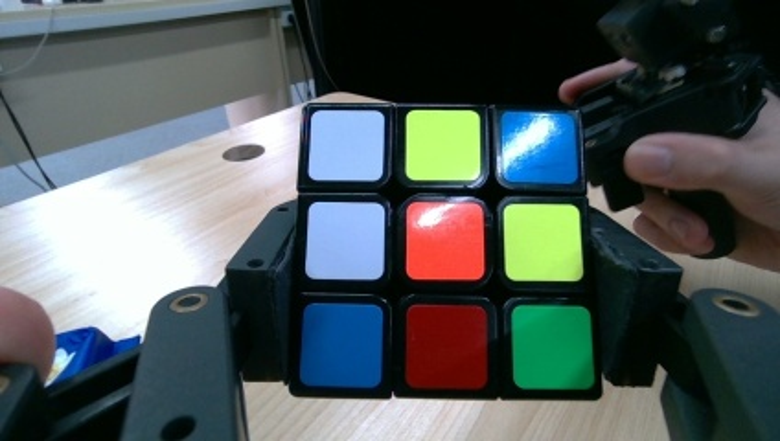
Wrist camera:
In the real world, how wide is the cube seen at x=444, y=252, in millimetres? ~61 mm
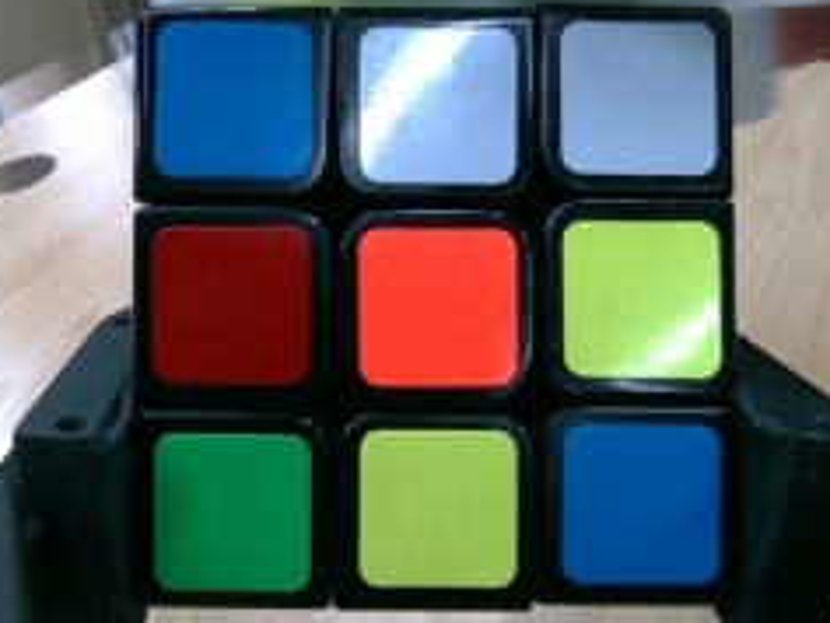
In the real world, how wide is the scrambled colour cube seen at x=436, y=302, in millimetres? ~63 mm
